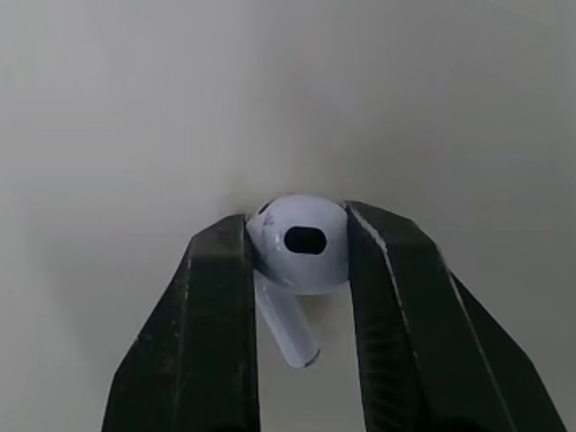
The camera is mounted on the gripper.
shallower of pixel 409,290 and the white earbud at 294,247 = pixel 409,290
depth reading for pixel 171,110 = 9.3 cm
camera-to-pixel 71,87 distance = 9.2 cm
distance camera to pixel 125,141 = 9.5 cm
camera range to pixel 154,128 = 9.4 cm
distance camera to pixel 247,287 = 7.5 cm
range the white earbud at 294,247 to pixel 154,128 = 2.8 cm
